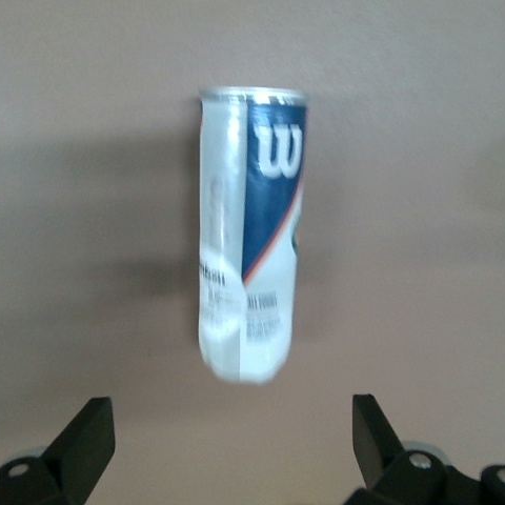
Looking through the gripper camera, what's the vertical distance between the gripper's aim line and the can near (249, 233)?
Answer:
up by 62 millimeters
How far off is the can near (249, 233) from whoever took this picture?
Answer:
260 millimeters
My fingers vs the can near (249, 233): how far apart, left to right?
Answer:
right by 5 millimeters
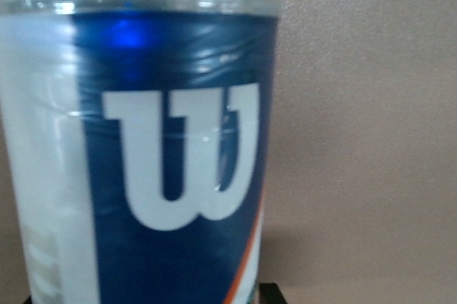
Looking through the gripper camera, what's the vertical distance between the gripper's aim line and the tennis can near (161, 169)?
Answer:
up by 66 millimeters
How far off is the tennis can near (161, 169) from whoever took this picture?
Answer:
88 millimeters
My fingers vs the tennis can near (161, 169): how far apart, left to right?
Answer:
right by 5 millimeters
